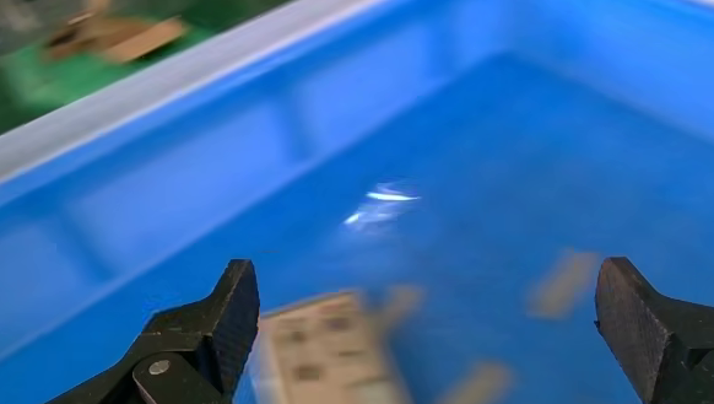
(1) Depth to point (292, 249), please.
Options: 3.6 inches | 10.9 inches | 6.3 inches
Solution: 10.9 inches
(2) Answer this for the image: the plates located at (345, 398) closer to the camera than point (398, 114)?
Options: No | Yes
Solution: Yes
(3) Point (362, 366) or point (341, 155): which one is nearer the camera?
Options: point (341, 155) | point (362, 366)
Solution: point (362, 366)
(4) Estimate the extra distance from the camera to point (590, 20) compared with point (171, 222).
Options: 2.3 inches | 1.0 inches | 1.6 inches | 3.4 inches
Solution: 2.3 inches
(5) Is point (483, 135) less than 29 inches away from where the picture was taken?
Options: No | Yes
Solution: Yes
